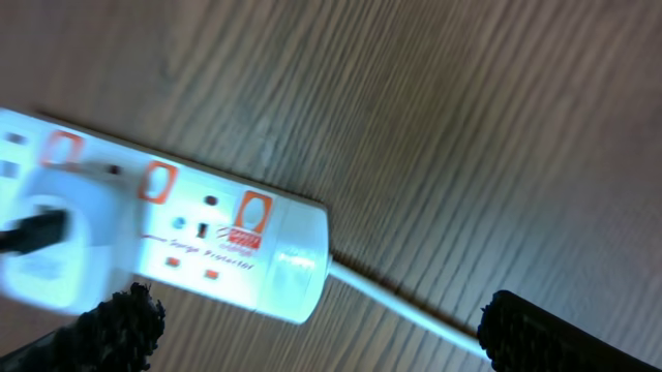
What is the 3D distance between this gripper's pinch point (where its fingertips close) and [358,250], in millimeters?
113

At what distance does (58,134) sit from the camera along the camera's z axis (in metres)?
0.180

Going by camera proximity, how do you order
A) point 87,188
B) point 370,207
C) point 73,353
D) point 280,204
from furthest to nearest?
point 370,207 > point 280,204 > point 87,188 > point 73,353

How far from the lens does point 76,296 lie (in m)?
0.151

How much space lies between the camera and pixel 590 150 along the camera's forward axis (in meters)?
0.198

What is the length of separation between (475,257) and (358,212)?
3.06 inches

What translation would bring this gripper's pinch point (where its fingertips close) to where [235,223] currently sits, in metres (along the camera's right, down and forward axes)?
(-0.049, -0.014, 0.084)

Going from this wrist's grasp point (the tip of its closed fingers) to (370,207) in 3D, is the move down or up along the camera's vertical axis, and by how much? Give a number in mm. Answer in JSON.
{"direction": "up", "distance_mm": 21}

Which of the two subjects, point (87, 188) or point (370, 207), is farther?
point (370, 207)

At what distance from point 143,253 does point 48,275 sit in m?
0.041

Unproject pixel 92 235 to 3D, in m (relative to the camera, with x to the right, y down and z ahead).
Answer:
(-0.105, 0.023, 0.148)

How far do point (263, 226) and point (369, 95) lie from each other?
0.097 m

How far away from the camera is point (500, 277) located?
0.679 feet

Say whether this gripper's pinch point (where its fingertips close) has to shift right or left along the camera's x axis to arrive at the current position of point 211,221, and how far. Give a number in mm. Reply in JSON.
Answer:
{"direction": "left", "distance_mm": 62}

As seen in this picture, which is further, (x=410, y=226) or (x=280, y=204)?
(x=410, y=226)

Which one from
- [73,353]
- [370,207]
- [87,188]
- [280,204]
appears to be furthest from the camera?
[370,207]

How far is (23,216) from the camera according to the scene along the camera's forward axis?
0.147 m

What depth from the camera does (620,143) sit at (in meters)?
0.197

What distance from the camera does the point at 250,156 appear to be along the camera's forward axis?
20.1 cm

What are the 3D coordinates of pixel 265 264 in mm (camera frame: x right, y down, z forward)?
(-34, 43, 180)

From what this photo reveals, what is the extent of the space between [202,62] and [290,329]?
172 mm

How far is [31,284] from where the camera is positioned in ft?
0.491

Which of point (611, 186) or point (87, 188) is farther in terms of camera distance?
point (611, 186)

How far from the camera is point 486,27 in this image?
19.1 centimetres

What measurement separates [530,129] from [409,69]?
0.080 m

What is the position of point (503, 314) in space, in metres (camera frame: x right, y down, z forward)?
(0.046, 0.035, 0.088)

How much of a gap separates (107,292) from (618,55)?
0.304m
